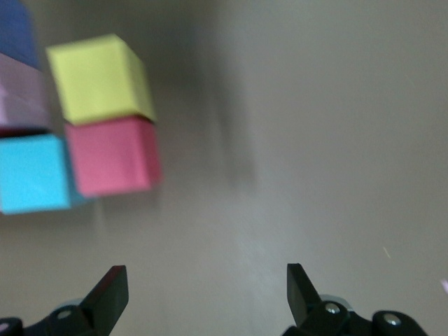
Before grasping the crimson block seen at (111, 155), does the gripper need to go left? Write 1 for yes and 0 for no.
1

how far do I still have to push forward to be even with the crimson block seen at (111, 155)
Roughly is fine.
0.08 meters or so.

